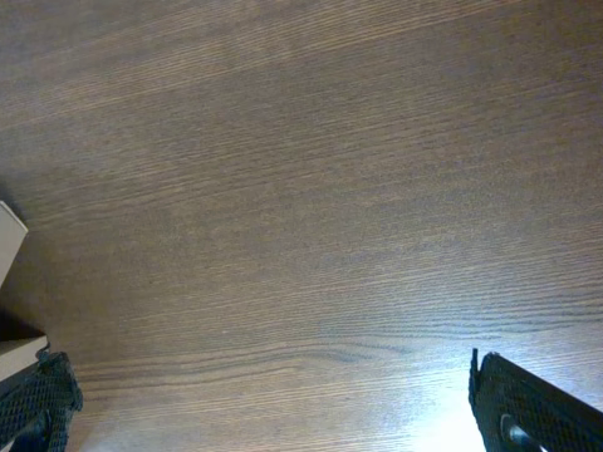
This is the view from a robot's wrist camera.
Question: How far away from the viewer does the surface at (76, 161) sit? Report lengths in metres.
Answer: around 0.374 m

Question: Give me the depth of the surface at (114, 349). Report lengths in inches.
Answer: around 14.9 in

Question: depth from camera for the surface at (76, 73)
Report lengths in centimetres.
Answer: around 37.1 cm

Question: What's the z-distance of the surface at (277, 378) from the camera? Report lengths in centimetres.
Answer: around 37.1 cm

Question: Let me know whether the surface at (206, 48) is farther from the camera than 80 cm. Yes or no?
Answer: no

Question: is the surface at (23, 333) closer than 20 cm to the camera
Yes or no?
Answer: no

